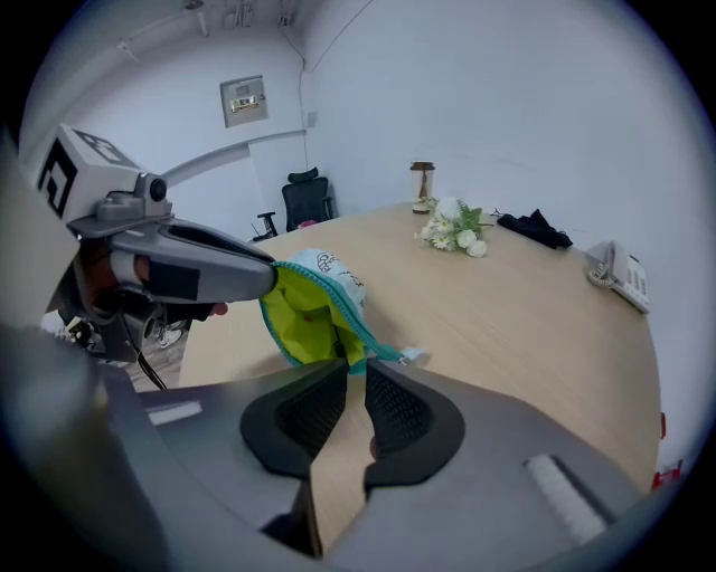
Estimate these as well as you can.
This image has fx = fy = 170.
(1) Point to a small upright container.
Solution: column 421, row 182
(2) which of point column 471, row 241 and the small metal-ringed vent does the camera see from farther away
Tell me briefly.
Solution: I don't see any small metal-ringed vent in this image.
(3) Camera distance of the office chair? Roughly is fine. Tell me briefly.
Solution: Its depth is about 178 centimeters.
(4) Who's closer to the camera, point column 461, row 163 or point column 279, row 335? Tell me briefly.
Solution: Closer: point column 279, row 335
